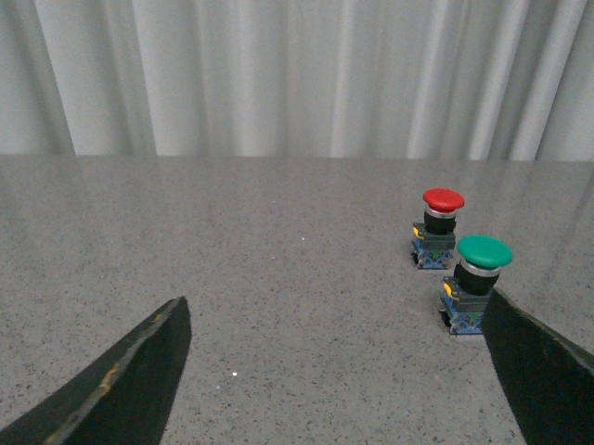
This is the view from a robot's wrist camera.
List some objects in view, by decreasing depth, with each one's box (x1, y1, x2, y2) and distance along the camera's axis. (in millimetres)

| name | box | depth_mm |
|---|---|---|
| red push button | [423, 188, 465, 213] | 344 |
| green push button | [458, 235, 513, 269] | 270 |

